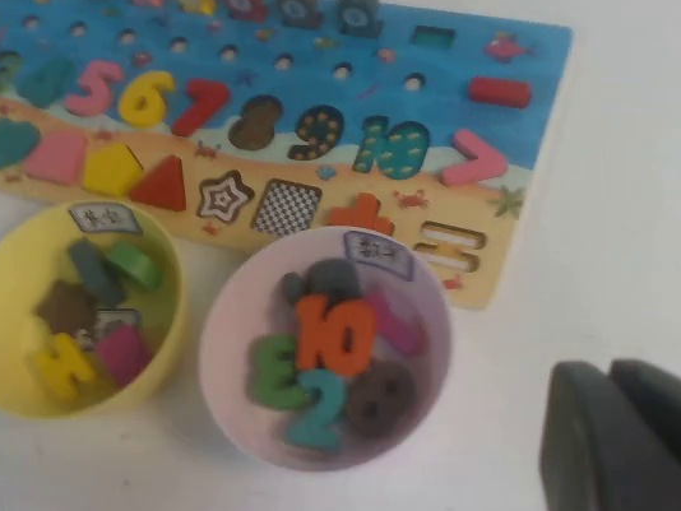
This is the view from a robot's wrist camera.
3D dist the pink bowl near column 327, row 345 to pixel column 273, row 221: 0.09 meters.
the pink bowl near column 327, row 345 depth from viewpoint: 0.38 meters.
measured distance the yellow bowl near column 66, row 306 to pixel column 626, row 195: 0.31 meters.
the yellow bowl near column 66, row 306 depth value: 0.43 meters.
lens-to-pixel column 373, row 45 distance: 0.48 meters.
